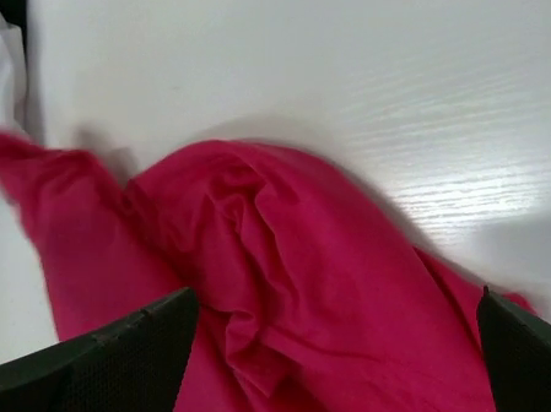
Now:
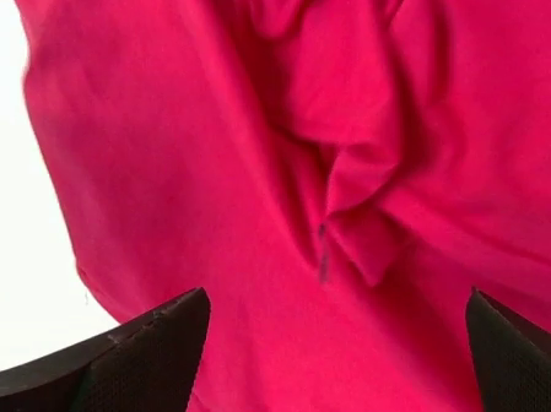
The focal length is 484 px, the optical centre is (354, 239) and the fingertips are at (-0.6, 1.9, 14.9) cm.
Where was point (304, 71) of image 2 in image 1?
[209, 267]
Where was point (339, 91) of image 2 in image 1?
[227, 276]
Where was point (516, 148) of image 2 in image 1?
[321, 291]
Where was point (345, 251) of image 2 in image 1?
[247, 378]
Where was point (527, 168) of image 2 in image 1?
[330, 301]
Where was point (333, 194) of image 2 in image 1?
[230, 342]
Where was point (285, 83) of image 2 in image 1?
[201, 276]
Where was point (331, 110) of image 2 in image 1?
[226, 289]
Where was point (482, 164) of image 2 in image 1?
[306, 306]
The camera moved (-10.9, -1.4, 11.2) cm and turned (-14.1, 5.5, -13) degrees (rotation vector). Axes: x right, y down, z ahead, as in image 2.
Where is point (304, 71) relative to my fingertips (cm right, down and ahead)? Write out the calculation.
In image 1: (209, 267)
Lens distortion: small
Corrected for the turn = (209, 267) rotated by (14.1, -5.5, 13) degrees = (164, 105)
Parallax in x = 164 - 304 = -140 px
Pixels from centre = 164 - 354 = -190 px
Depth = (focal length * move right - pixels from centre * move ahead) / parallax = (484 * (-10.9) - (-190) * 11.2) / (-140) = (-5275.6 - (-2128)) / (-140) = -3147.6 / (-140) = 22.5 cm
Right of the camera = (x - centre x) * depth / focal length = (304 - 354) * 22.5 / 484 = -2.3 cm
Down from the camera = (y - centre y) * depth / focal length = (71 - 239) * 22.5 / 484 = -7.8 cm
From the fingertips = (right, down, depth) - fingertips = (-2.3, -7.8, 22.5) - (-0.6, 1.9, 14.9) = (-1.7, -9.7, 7.6) cm
Between the fingers? no
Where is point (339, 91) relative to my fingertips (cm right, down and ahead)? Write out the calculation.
In image 1: (227, 276)
Lens distortion: small
Corrected for the turn = (227, 276) rotated by (14.1, -5.5, 13) degrees = (182, 119)
Parallax in x = 182 - 339 = -157 px
Pixels from centre = 182 - 354 = -172 px
Depth = (focal length * move right - pixels from centre * move ahead) / parallax = (484 * (-10.9) - (-172) * 11.2) / (-157) = (-5275.6 - (-1926.4)) / (-157) = -3349.2 / (-157) = 21.3 cm
Right of the camera = (x - centre x) * depth / focal length = (339 - 354) * 21.3 / 484 = -0.7 cm
Down from the camera = (y - centre y) * depth / focal length = (91 - 239) * 21.3 / 484 = -6.5 cm
From the fingertips = (right, down, depth) - fingertips = (-0.7, -6.5, 21.3) - (-0.6, 1.9, 14.9) = (-0.1, -8.4, 6.4) cm
Between the fingers? no
